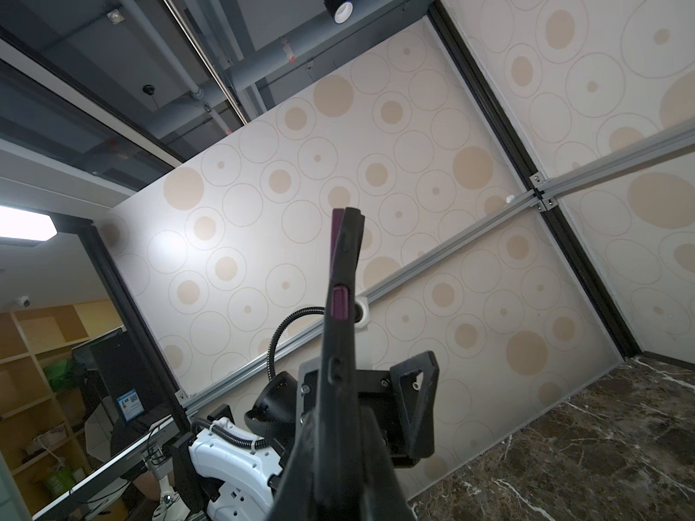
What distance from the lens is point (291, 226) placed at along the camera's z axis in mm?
745

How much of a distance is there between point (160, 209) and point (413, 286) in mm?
671

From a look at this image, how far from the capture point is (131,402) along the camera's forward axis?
79.2cm

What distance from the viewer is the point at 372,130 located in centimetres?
76.1

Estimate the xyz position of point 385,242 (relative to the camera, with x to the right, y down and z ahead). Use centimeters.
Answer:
(9.7, -4.3, 75.2)

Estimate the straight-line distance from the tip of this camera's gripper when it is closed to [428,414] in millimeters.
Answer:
134

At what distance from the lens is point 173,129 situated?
91.18 inches

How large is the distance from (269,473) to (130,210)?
2.281 ft

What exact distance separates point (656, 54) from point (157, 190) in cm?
99.2

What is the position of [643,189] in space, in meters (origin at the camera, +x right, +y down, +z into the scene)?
(0.539, -0.123, 0.543)

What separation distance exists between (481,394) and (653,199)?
51.3 cm

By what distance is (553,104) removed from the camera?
62.2 cm

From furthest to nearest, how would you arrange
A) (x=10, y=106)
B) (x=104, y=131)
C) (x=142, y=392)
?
(x=104, y=131)
(x=10, y=106)
(x=142, y=392)

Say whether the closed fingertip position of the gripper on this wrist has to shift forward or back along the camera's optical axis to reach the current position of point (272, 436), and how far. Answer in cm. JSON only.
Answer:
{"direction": "forward", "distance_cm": 20.9}

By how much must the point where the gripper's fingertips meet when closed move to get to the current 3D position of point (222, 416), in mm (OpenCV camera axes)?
(-222, 211, 426)

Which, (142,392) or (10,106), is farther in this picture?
(10,106)

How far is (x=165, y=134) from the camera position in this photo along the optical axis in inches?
91.54

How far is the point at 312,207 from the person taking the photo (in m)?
0.749

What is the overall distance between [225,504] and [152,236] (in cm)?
82.4

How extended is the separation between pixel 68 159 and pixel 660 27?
321.2 cm

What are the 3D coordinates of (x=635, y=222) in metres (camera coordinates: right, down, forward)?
(0.566, -0.072, 0.587)

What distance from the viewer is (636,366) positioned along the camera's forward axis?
26.07 inches

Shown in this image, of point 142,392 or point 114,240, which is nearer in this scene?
point 114,240

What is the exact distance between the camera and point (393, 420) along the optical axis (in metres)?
0.249

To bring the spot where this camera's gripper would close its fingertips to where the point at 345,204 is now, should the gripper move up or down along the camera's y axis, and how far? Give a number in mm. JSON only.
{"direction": "up", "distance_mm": 185}

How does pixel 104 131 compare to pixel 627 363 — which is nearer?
pixel 627 363

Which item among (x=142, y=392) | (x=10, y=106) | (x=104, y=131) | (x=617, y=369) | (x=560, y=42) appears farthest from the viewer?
(x=104, y=131)
